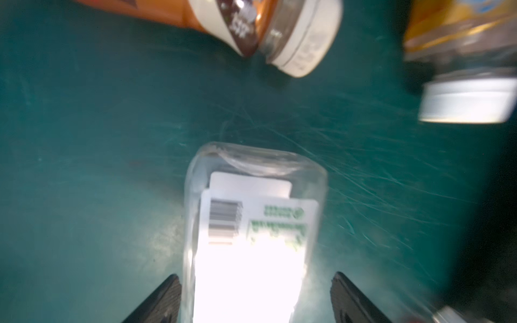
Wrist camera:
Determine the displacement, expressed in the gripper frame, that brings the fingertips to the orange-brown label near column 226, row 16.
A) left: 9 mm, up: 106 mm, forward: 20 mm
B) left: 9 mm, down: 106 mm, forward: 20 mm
A
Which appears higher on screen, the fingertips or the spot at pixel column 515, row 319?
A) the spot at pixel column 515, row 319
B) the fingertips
B
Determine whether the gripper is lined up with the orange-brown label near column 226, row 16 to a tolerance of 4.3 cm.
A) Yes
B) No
B
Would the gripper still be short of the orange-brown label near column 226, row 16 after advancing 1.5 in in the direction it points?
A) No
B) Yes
A
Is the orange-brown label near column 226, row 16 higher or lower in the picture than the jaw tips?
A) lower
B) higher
B
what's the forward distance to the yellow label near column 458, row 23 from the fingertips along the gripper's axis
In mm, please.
29 mm.
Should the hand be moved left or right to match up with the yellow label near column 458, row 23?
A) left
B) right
B
